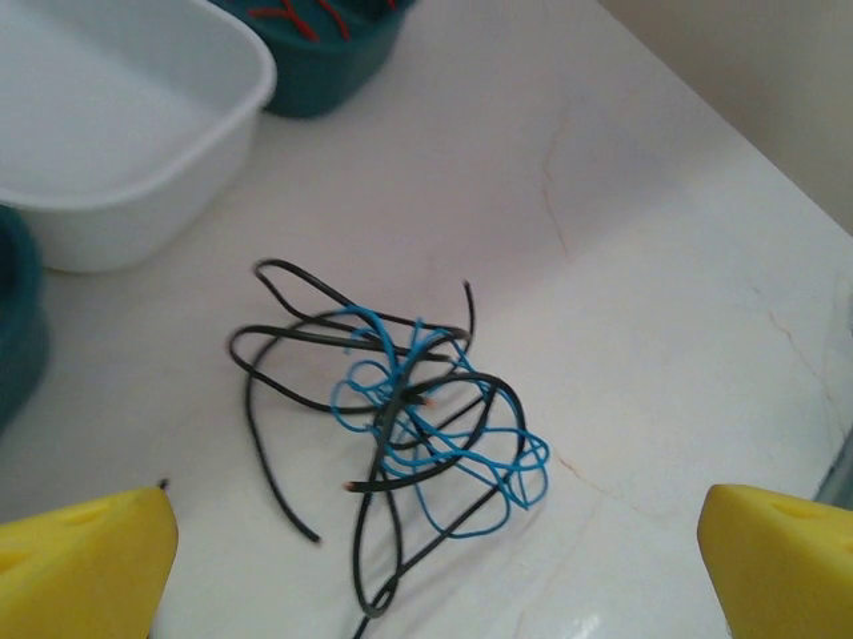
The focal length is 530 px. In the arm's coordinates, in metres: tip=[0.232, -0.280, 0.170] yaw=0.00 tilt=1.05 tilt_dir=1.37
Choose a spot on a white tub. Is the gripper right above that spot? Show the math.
White tub: at (121, 121)
Spot straight below the gripper: (314, 592)
Offset right in the image ≈ -0.139 m
Offset up in the image ≈ 0.235 m
Image right, in the arm's axes = (cos(yaw), sin(yaw)) = (cos(0.00), sin(0.00)) = (1.000, 0.000)
Image up, in the arm's axes = (-sin(yaw), cos(yaw)) = (0.000, 1.000)
Move = offset right × image right + offset up × image up = -0.139 × (1.000, 0.000) + 0.235 × (0.000, 1.000) = (-0.139, 0.235) m
New position = tip + move = (0.232, -0.280) + (-0.139, 0.235) = (0.093, -0.045) m
Distance to move = √((-0.139)² + 0.235²) = 0.273 m
Lined up (within 0.02 m)? 0.273 ≥ 0.02, so no
